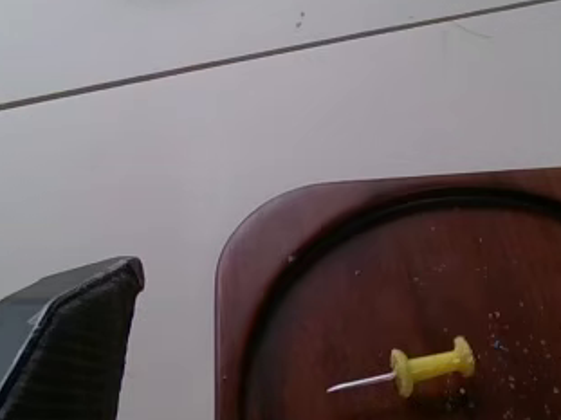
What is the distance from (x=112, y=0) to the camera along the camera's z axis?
0.201 m

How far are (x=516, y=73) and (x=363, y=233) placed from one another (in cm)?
7.3

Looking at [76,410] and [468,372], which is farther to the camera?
[468,372]

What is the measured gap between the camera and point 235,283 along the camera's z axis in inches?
5.48

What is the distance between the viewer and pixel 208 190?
6.40 inches

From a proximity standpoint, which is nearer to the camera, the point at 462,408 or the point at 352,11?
the point at 462,408

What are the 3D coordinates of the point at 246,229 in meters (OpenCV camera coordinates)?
(-0.007, 0.004, 0.145)

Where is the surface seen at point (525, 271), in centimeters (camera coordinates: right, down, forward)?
(5.1, 1.3, 14.7)

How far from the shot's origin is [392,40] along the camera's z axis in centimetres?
19.5

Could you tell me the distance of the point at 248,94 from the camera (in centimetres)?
18.0

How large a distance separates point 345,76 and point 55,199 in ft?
0.260

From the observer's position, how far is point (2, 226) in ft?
0.508

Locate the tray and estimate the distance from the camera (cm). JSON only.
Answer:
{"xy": [273, 269], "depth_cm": 14.2}

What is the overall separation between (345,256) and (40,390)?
0.287 feet

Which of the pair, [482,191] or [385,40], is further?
[385,40]

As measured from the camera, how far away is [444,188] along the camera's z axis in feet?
0.500

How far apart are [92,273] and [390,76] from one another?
11.9 cm

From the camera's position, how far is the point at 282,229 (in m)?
0.145
